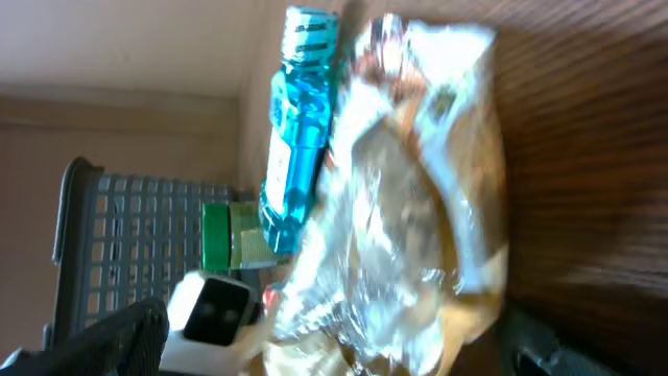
Q1. If a box is put right beside the plastic packet at pixel (409, 109) on its left-hand side in the picture, is it horizontally closer to the blue mouthwash bottle at pixel (300, 106) than the plastic packet at pixel (409, 109) is?
A1. yes

Q2. With +z pointing forward from the camera, does the plastic packet at pixel (409, 109) have the lesser z coordinate compared with the blue mouthwash bottle at pixel (300, 106)?
A2. yes

Q3. Scanning the photo from the right edge inward, does the plastic packet at pixel (409, 109) show up earlier than the blue mouthwash bottle at pixel (300, 106)?
A3. yes

Q4. If the arm drove the camera straight at either of the plastic packet at pixel (409, 109) or the blue mouthwash bottle at pixel (300, 106) at the same speed, which would leave more time to stop before impact?
A4. the blue mouthwash bottle

